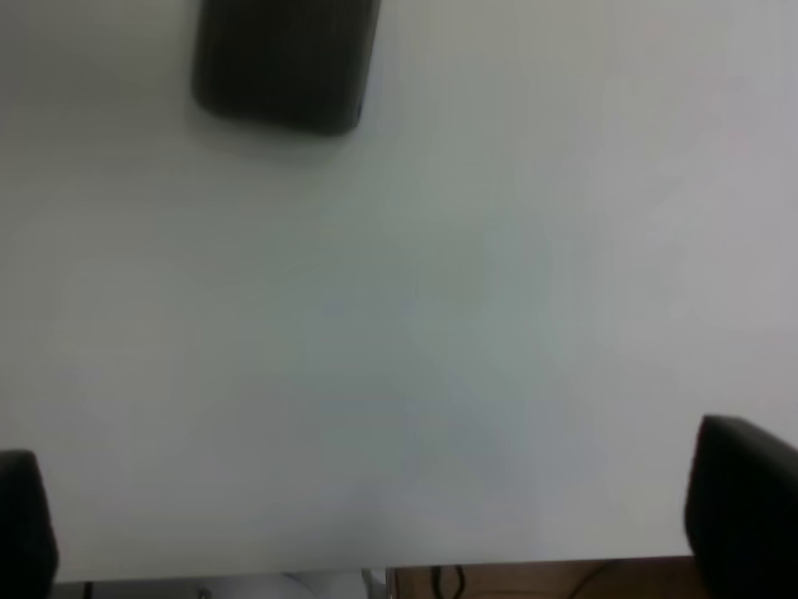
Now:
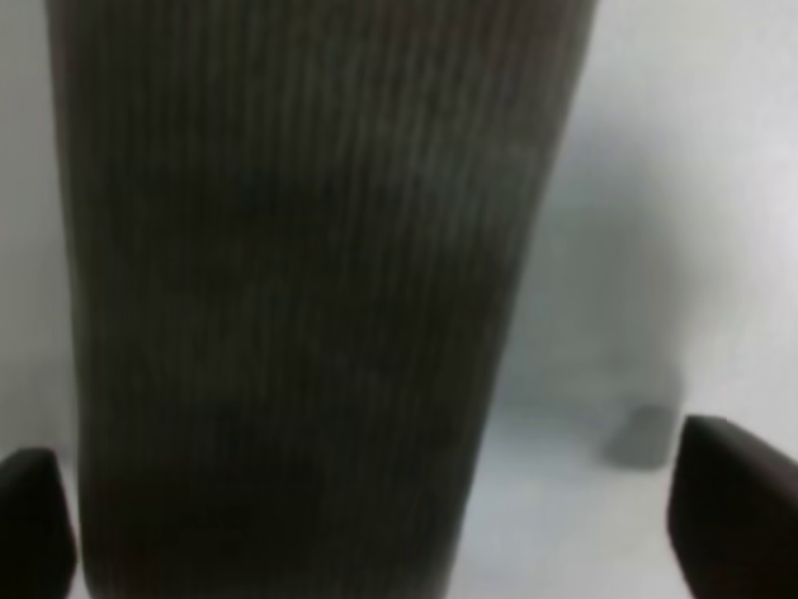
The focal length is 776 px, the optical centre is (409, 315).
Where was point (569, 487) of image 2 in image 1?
[416, 93]
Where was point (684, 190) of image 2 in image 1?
out of view
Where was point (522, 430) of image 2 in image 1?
[393, 56]
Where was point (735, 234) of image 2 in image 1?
out of view
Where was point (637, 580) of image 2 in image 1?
[452, 158]
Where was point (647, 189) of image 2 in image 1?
out of view
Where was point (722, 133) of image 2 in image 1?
out of view
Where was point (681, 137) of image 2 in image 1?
out of view
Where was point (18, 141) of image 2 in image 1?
out of view
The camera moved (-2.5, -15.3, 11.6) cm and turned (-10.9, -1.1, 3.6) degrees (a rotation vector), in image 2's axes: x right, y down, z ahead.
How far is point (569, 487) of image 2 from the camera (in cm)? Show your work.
Match in image 1: (416, 93)
Lens distortion: small
With the camera's turn undone = (416, 93) rotated by (10.9, 1.1, -3.6) degrees = (412, -79)
Disparity in y = -79 − 487 = -566 px
Pixels from centre = -79 − 315 = -394 px
Depth = (focal length × move down − pixels from centre × move ahead) / disparity = (776 × (-15.3) − (-394) × 11.6) / (-566) = (-11872.8 − (-4570.4)) / (-566) = -7302.4 / (-566) = 12.9 cm
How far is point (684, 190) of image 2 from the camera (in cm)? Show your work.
Match in image 1: out of view, so can't triangulate
Depth by eye ≈ 10.7 cm
